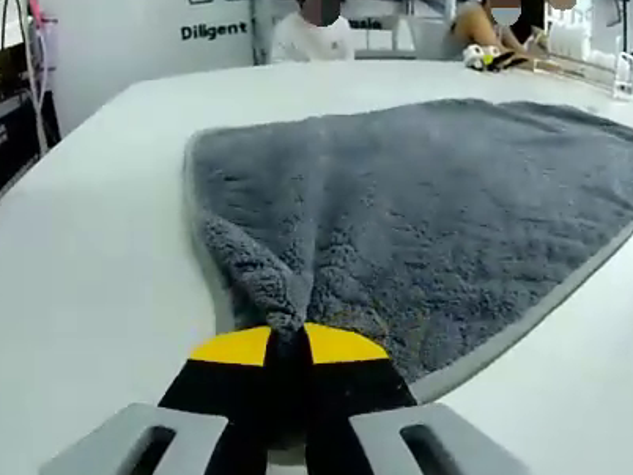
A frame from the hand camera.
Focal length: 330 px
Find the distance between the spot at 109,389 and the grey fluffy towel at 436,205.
0.212 m.

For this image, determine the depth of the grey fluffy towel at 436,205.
0.214 m.

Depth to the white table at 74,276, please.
0.156 m.

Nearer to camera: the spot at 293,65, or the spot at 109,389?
The spot at 109,389.

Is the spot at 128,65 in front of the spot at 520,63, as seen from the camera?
No.

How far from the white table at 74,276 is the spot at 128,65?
2.581 m.

